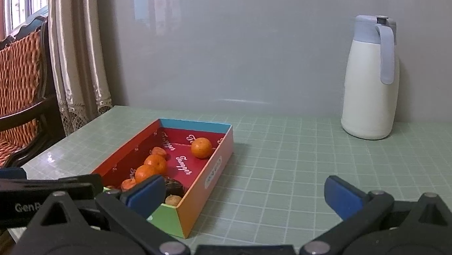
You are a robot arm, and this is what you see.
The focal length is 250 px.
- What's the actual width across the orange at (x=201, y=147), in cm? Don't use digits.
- Four centimetres.
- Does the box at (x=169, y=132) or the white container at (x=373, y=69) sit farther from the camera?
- The box.
